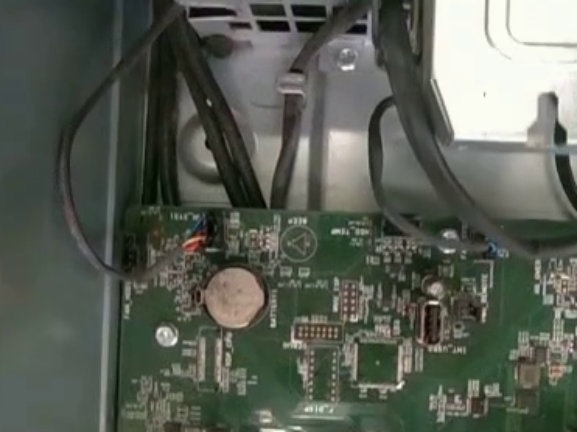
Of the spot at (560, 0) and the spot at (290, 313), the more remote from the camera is the spot at (290, 313).
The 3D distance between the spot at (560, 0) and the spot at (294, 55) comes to 12.0 centimeters.
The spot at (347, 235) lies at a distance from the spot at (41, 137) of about 9.7 centimeters.
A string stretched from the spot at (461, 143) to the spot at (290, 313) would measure 9.9 centimeters.
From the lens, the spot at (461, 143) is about 13.0 centimeters away.
